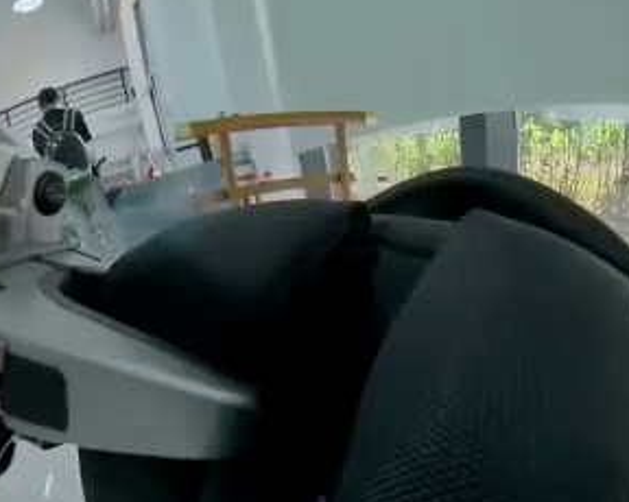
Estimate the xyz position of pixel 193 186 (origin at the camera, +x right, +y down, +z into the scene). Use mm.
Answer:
(-528, -295, 1502)

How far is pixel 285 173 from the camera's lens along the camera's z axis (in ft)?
5.779

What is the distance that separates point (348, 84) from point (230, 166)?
692 millimetres

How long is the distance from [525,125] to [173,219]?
1.342 m

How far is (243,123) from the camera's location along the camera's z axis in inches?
26.75

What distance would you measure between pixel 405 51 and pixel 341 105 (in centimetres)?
37.4

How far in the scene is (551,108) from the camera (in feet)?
1.927

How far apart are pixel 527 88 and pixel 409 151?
53.0cm

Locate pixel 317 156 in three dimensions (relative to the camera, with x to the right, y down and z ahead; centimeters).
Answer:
(1.1, -44.9, 162.8)

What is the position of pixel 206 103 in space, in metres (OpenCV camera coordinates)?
(-0.619, -0.861, 1.948)

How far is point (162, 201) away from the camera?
57.26 inches

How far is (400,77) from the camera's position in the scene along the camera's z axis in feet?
3.173

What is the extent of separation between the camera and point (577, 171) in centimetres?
70.8

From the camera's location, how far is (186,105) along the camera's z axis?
2.403 metres

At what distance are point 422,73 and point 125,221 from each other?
4.076 feet

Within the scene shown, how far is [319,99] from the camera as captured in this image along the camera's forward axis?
1.391m

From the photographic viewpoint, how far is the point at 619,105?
46.8 cm
